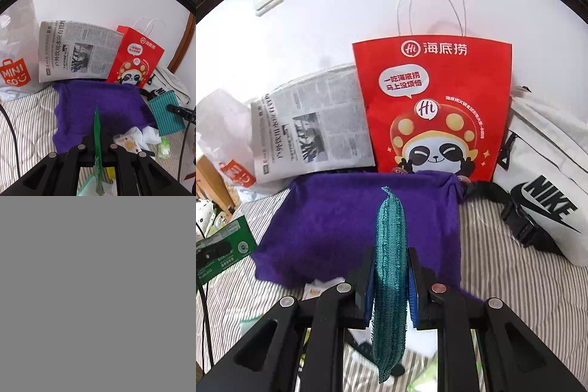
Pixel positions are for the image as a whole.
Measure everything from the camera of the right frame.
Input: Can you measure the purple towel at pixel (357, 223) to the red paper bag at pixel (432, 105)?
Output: 9.2in
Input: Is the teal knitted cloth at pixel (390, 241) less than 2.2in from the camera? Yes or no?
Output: no
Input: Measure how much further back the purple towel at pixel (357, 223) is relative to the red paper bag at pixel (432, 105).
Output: 2.6in
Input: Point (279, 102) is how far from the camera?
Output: 11.3in
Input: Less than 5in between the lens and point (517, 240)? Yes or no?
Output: no
